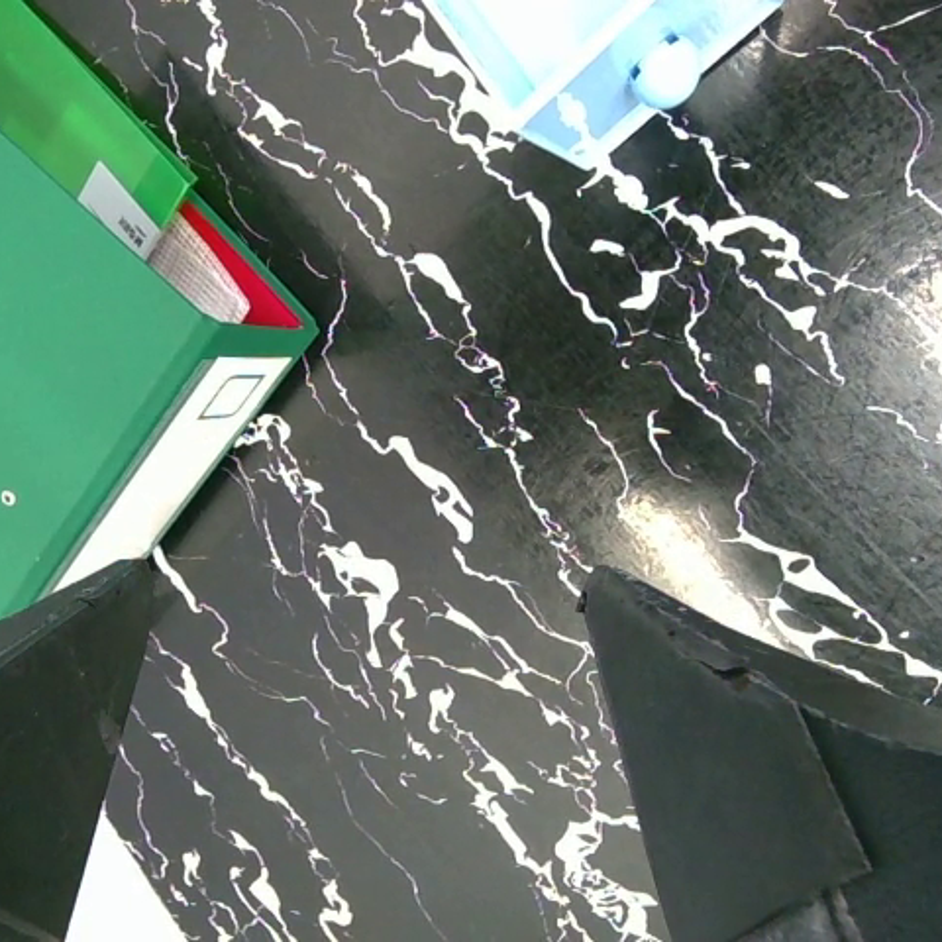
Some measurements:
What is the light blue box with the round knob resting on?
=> A black surface with white marble-like veins
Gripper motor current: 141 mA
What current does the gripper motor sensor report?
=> The gripper motor current is 141 mA.
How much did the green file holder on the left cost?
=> I can't tell its price from the photo.
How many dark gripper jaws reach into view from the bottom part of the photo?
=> Two dark gripper jaws are visible.
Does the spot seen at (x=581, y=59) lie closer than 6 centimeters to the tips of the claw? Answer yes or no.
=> no
